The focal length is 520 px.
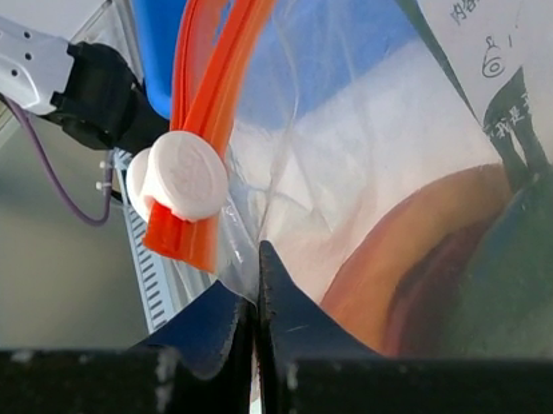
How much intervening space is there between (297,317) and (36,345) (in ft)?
2.11

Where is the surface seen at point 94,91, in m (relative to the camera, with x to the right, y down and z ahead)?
(-0.172, -0.112, 0.485)

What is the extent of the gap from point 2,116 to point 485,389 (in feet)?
3.30

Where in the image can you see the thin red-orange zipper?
[250, 16]

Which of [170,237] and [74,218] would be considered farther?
[74,218]

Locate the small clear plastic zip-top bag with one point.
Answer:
(464,136)

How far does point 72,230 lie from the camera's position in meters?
0.67

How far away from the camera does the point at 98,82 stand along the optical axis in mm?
487

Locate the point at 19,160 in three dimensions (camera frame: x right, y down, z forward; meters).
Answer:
(-0.412, -0.078, 0.817)

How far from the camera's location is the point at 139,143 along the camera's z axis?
0.55m

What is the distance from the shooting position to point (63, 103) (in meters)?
0.47

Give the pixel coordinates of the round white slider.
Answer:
[176,179]

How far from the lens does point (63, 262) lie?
0.66 metres

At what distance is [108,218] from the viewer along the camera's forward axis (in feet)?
2.08

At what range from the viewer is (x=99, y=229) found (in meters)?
0.64

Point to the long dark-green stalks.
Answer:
(429, 20)

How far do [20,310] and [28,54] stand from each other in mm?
390

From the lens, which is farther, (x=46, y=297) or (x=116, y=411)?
(x=46, y=297)

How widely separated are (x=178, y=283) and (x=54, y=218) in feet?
0.91

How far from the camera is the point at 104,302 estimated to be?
0.59m

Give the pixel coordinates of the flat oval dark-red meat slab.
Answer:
[434, 294]

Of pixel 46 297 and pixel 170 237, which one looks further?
pixel 46 297
